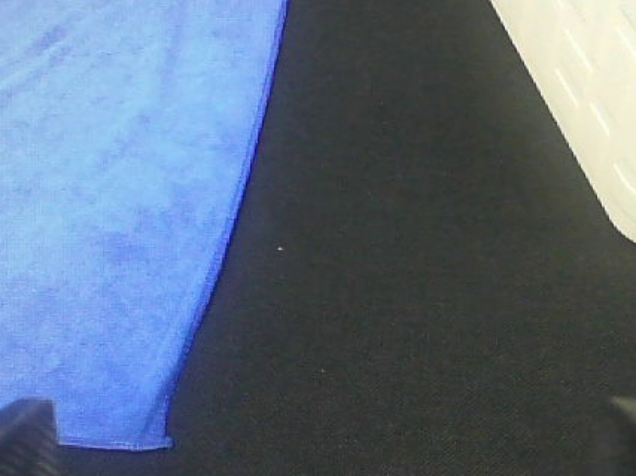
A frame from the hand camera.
Question: Straight-line distance, the spot at pixel <228, 269> to the spot at pixel <359, 305>, in m? Digits only.
Answer: 0.079

Question: Straight-line distance, the spot at pixel <496, 232> to the spot at pixel <20, 469>, in m? Digits only.
Answer: 0.360

Question: Straight-line distance, the spot at pixel <365, 216> to the spot at pixel <212, 363>, in m? Digits only.
Answer: 0.128

Question: Where along the depth axis is the spot at pixel <359, 305>, counting from the camera, in m? Digits only.
Answer: 0.403

Question: So which is further, the spot at pixel <212, 363> or the spot at pixel <365, 216>?
Answer: spot at pixel <365, 216>

Question: Looking at this photo, would you say the spot at pixel <228, 269> is nearer to the camera than the spot at pixel <20, 469>? (yes/no)
Answer: no

